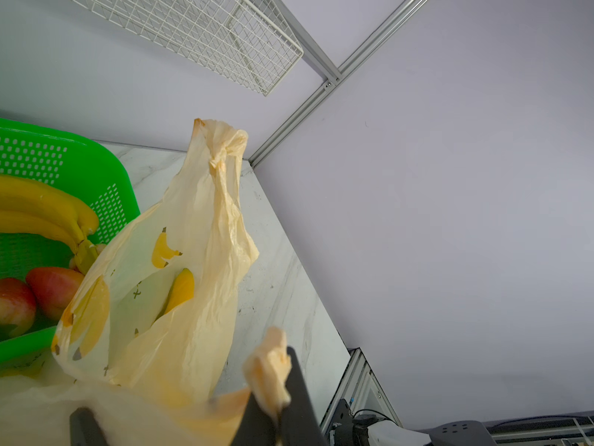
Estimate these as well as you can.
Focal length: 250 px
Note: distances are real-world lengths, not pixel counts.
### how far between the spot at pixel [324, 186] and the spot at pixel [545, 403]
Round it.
0.77 m

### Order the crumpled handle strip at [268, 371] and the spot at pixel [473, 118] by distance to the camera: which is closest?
the crumpled handle strip at [268, 371]

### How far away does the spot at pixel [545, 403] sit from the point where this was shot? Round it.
0.67 m

